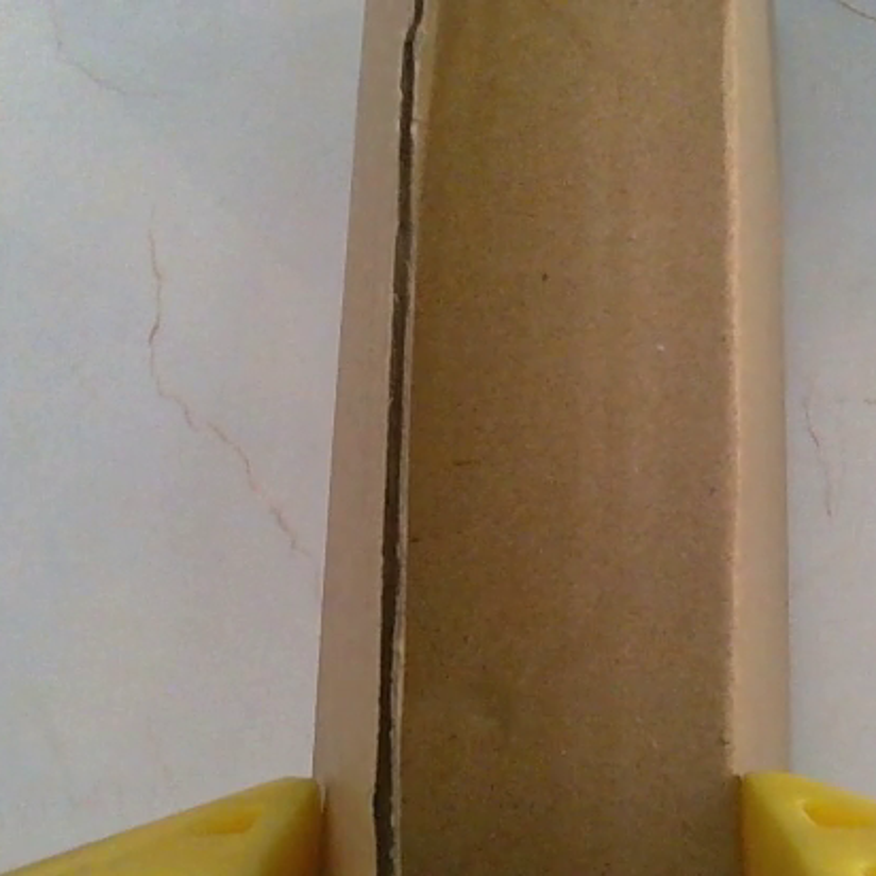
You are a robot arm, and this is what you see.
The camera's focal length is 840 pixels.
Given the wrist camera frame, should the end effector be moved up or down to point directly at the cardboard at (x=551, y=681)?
Up.
